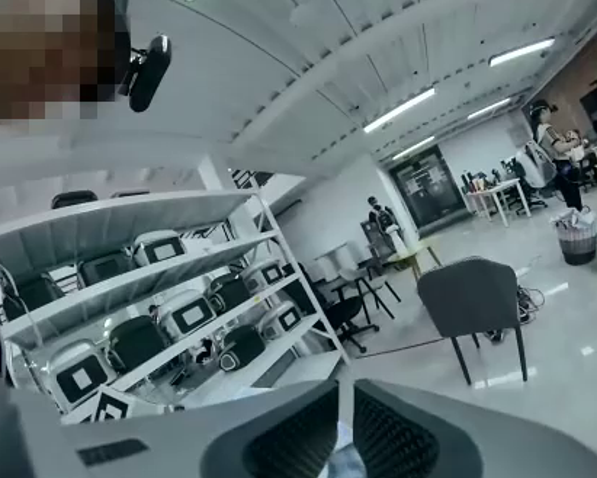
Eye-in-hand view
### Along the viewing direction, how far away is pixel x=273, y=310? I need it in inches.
72.5 in

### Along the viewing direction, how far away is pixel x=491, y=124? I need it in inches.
156.4 in

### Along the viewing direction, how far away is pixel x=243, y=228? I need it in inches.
96.8 in

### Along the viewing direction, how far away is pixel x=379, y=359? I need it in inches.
66.4 in

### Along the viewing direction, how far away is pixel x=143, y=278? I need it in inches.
44.0 in

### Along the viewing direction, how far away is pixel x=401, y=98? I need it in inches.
132.9 in

